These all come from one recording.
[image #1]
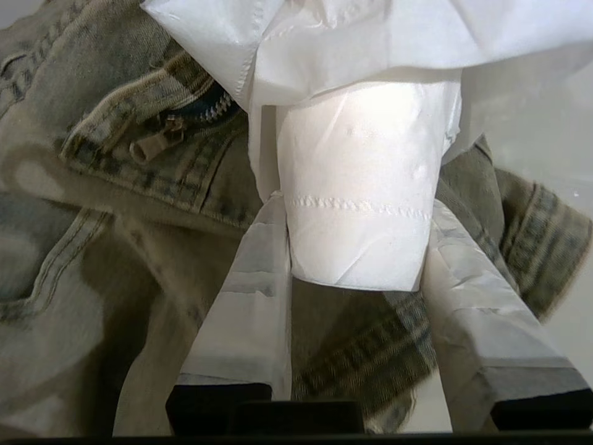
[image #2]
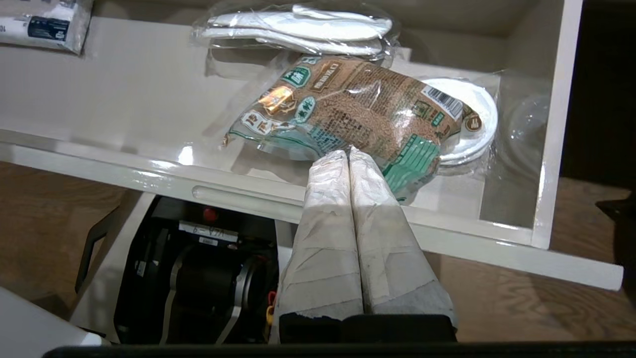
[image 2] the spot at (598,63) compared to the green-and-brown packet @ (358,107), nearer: The green-and-brown packet @ (358,107).
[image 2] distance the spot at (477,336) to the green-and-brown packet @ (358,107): 71 cm.
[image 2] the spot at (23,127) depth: 56 cm.
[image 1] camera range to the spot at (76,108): 15 cm.
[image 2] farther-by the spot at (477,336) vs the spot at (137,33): 23 cm.
